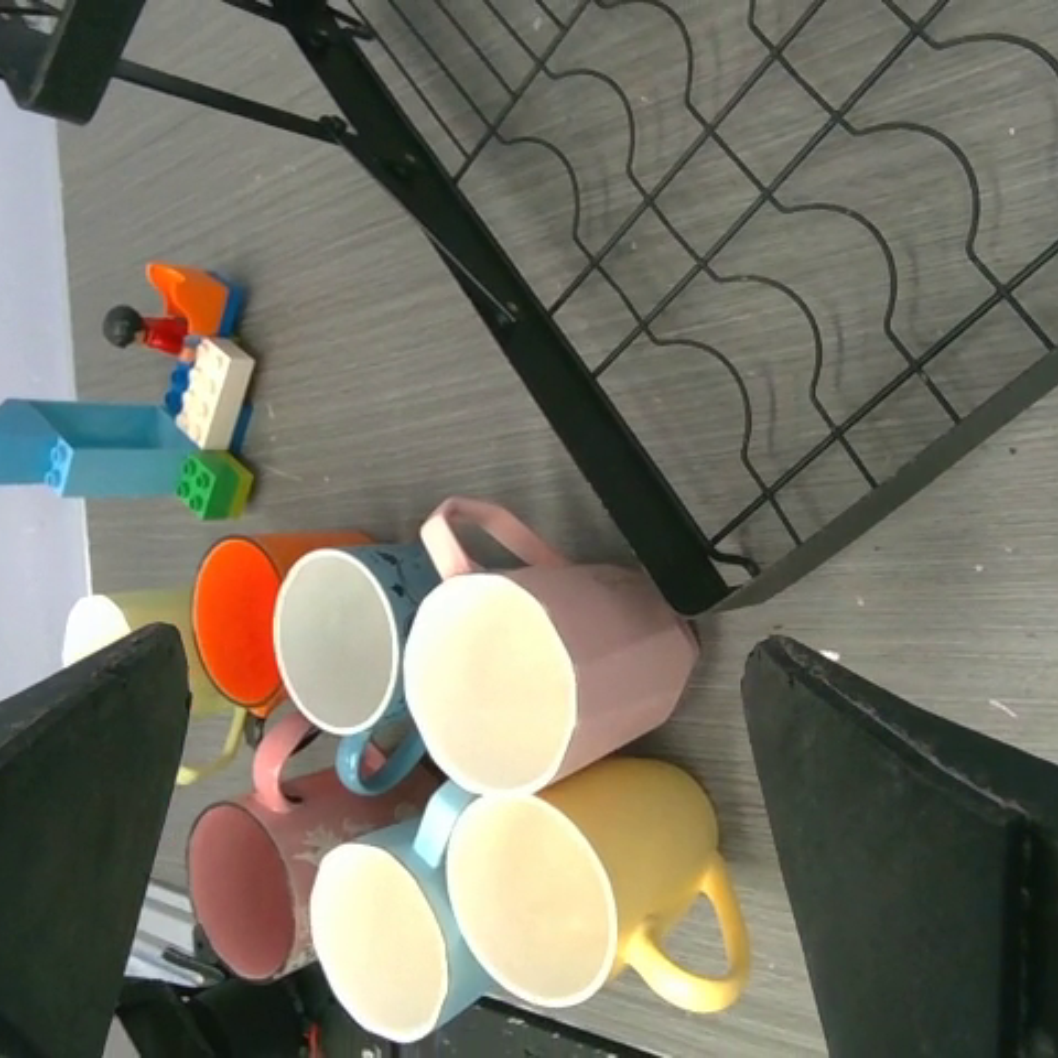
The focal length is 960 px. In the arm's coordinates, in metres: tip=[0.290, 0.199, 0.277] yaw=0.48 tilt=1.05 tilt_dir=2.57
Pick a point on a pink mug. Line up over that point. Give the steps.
Pink mug: at (549, 655)
Where the gripper would land: (944, 577)
Offset right in the picture ≈ -0.101 m
Offset up in the picture ≈ -0.027 m
Picture right, in the arm's axes = (cos(yaw), sin(yaw)) = (cos(0.48), sin(0.48)) = (0.887, 0.462)
Picture up, in the arm's axes = (-sin(yaw), cos(yaw)) = (-0.462, 0.887)
Move = offset right × picture right + offset up × picture up = -0.101 × (0.887, 0.462) + (-0.027) × (-0.462, 0.887) = (-0.077, -0.071) m
Goal = tip + move = (0.290, 0.199) + (-0.077, -0.071) = (0.213, 0.128) m
Distance to move = √((-0.077)² + (-0.071)²) = 0.105 m
Lined up already (within 0.02 m)? 0.105 ≥ 0.02, so no
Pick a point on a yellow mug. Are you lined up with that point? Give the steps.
Yellow mug: at (580, 865)
Where the gripper would land: (944, 577)
Offset right in the picture ≈ -0.096 m
Offset up in the picture ≈ -0.104 m
Picture right, in the arm's axes = (cos(yaw), sin(yaw)) = (cos(0.48), sin(0.48)) = (0.887, 0.462)
Picture up, in the arm's axes = (-sin(yaw), cos(yaw)) = (-0.462, 0.887)
Move = offset right × picture right + offset up × picture up = -0.096 × (0.887, 0.462) + (-0.104) × (-0.462, 0.887) = (-0.037, -0.137) m
Goal = tip + move = (0.290, 0.199) + (-0.037, -0.137) = (0.253, 0.062) m
Distance to move = √((-0.037)² + (-0.137)²) = 0.142 m
Lined up (within 0.02 m)? 0.142 ≥ 0.02, so no
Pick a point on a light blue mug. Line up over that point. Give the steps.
Light blue mug: at (353, 589)
Where the gripper would land: (944, 577)
Offset right in the picture ≈ -0.221 m
Offset up in the picture ≈ -0.011 m
Picture right, in the arm's axes = (cos(yaw), sin(yaw)) = (cos(0.48), sin(0.48)) = (0.887, 0.462)
Picture up, in the arm's axes = (-sin(yaw), cos(yaw)) = (-0.462, 0.887)
Move = offset right × picture right + offset up × picture up = -0.221 × (0.887, 0.462) + (-0.011) × (-0.462, 0.887) = (-0.191, -0.112) m
Goal = tip + move = (0.290, 0.199) + (-0.191, -0.112) = (0.099, 0.087) m
Distance to move = √((-0.191)² + (-0.112)²) = 0.221 m
Lined up already (within 0.02 m)? 0.221 ≥ 0.02, so no
